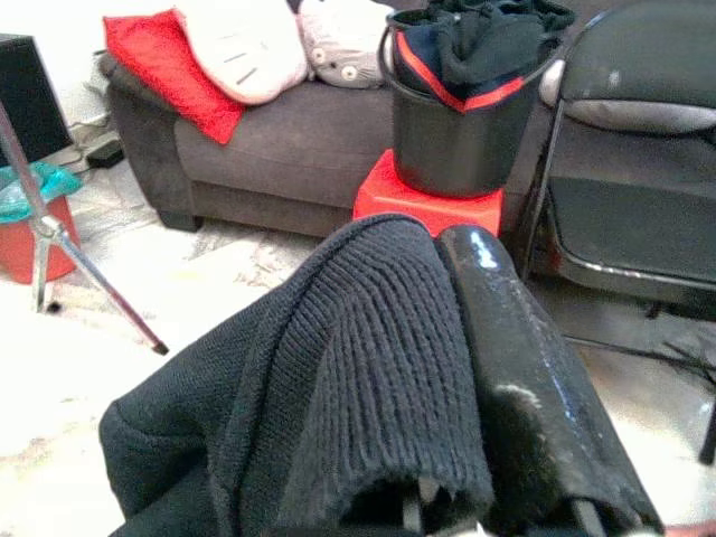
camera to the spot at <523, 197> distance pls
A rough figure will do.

103 cm

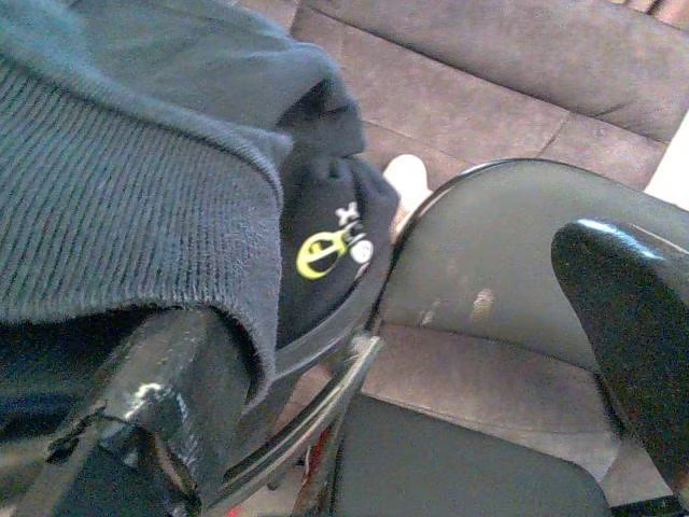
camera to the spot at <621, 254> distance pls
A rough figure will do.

8 cm

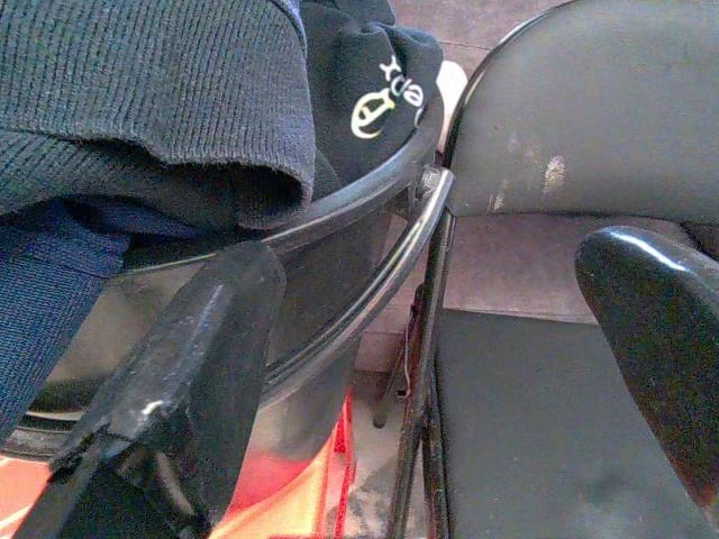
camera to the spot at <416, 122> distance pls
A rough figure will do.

21 cm

